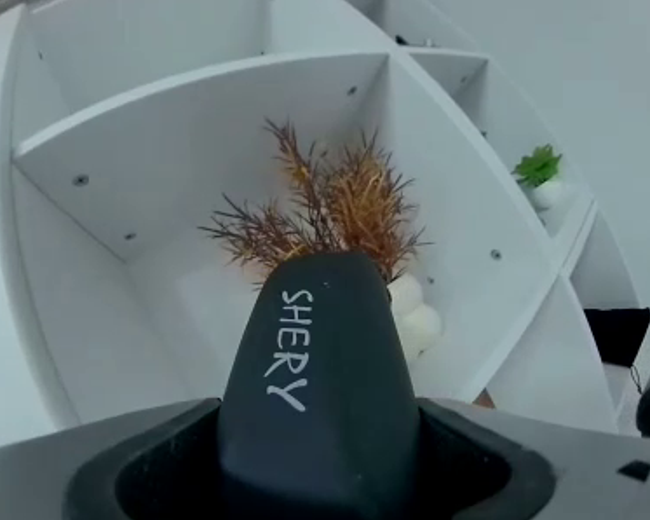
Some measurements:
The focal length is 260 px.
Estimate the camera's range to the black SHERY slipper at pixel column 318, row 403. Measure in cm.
Its depth is about 7.4 centimetres.
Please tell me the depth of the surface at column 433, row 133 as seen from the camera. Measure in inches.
Depth: 11.2 inches.
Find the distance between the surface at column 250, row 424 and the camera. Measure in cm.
It's 7.2 centimetres away.
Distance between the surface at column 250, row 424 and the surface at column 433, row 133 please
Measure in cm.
The distance is about 33.0 centimetres.
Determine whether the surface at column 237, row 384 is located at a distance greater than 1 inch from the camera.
yes
